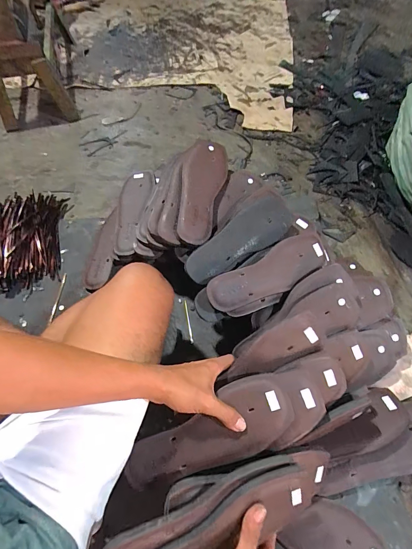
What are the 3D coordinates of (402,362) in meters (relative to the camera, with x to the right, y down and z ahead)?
(0.370, 0.166, 0.587)

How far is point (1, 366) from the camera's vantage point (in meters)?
0.291

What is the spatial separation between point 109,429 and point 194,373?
0.129 metres

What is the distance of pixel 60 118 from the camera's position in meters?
1.101

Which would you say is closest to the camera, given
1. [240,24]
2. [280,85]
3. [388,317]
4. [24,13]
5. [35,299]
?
[388,317]

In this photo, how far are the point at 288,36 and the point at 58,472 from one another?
1631mm

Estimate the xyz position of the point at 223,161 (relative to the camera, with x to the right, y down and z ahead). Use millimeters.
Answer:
(39, -247, 679)

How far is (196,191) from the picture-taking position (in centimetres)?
63.7

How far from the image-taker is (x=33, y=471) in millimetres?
367

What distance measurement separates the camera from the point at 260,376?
433mm

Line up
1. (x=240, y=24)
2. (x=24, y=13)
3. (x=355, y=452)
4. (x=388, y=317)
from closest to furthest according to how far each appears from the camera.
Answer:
1. (x=355, y=452)
2. (x=388, y=317)
3. (x=24, y=13)
4. (x=240, y=24)

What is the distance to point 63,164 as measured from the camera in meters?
0.976

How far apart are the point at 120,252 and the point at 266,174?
0.493 metres

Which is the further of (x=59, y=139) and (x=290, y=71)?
(x=290, y=71)

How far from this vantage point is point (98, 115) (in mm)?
1084

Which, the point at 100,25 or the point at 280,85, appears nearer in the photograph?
the point at 280,85

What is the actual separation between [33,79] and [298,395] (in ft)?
4.452

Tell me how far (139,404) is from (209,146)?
0.535m

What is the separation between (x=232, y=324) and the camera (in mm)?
643

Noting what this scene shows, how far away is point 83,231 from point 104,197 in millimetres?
128

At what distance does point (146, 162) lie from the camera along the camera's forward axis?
0.959 metres

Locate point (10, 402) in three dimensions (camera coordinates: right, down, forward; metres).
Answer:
(-0.194, 0.127, 0.309)

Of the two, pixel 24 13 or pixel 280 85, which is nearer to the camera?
pixel 24 13
